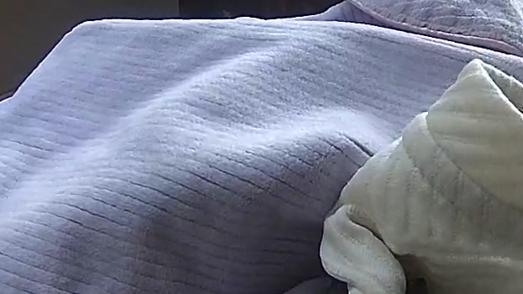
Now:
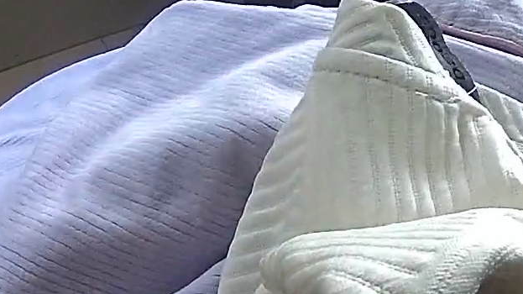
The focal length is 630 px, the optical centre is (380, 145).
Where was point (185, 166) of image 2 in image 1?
[96, 242]
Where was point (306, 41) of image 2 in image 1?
[241, 55]
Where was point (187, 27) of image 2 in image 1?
[91, 54]
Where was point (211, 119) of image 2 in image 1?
[125, 175]
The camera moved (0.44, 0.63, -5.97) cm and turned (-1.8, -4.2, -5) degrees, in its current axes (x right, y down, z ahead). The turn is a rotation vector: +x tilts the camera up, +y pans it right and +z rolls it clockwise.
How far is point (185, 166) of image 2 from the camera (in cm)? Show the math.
In image 1: (96, 242)
Lens distortion: too large to triangulate
Estimated depth ≈ 21.2 cm
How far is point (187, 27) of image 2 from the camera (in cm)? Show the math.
In image 1: (91, 54)
Lens distortion: too large to triangulate
Estimated depth ≈ 27.3 cm
